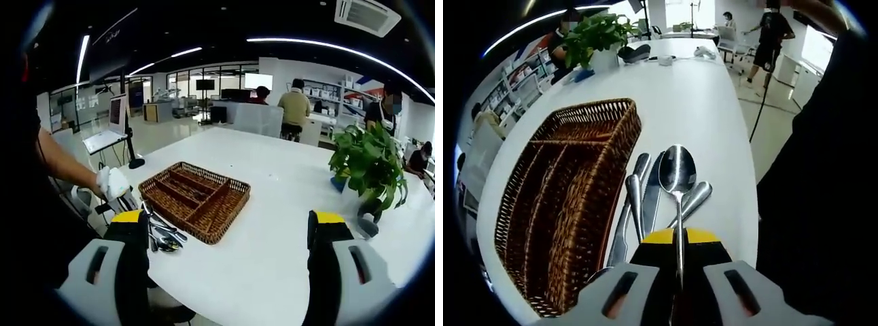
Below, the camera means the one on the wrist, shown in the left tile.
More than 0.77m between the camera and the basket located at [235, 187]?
Nope.

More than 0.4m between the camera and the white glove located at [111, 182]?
Nope.

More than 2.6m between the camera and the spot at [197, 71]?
Yep.

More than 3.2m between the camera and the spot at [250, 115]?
Nope.

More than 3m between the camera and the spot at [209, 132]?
Nope.

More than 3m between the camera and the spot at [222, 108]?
Yep.

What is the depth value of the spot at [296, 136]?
2.5m.

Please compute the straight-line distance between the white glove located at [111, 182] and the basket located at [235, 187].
0.4m.

